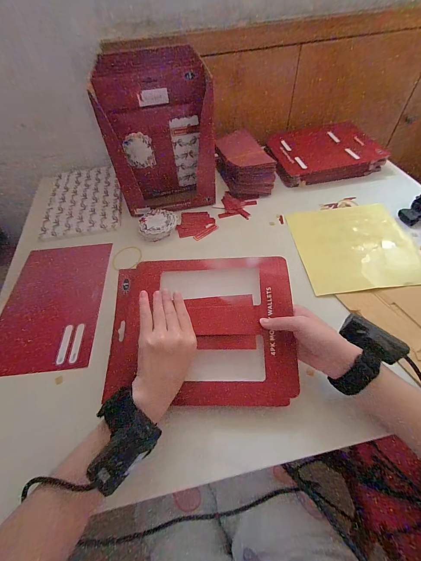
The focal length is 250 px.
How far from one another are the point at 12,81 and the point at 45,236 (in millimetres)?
343

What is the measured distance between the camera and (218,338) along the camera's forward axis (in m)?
0.331

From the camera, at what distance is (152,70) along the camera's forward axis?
45.0cm

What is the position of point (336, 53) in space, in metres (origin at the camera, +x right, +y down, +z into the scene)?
(0.324, -0.583, 0.634)

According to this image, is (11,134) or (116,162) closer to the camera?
(116,162)

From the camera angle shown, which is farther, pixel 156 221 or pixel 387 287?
pixel 156 221

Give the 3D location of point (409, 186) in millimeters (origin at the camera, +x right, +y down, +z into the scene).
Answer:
(489, -230, 604)

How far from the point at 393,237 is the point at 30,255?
0.736m

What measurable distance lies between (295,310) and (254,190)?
35.7 centimetres

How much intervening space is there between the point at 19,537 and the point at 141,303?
0.790 feet

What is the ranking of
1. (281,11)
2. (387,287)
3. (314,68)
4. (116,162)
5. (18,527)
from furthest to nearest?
(314,68)
(281,11)
(116,162)
(387,287)
(18,527)

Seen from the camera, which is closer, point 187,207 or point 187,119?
point 187,119

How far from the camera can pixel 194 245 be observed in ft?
1.650

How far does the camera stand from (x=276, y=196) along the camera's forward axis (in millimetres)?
594

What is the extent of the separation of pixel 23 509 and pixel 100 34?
0.801 meters

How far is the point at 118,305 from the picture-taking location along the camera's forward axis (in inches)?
14.72

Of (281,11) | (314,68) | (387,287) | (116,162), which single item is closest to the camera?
(387,287)

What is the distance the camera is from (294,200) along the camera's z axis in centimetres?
58.3

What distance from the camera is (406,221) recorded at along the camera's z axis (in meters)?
0.513

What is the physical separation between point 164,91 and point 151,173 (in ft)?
0.482

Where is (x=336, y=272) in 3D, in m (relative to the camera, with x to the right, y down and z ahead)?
(0.232, -0.016, 0.455)

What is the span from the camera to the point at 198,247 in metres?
0.496

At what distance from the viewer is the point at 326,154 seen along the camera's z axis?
64.2 cm
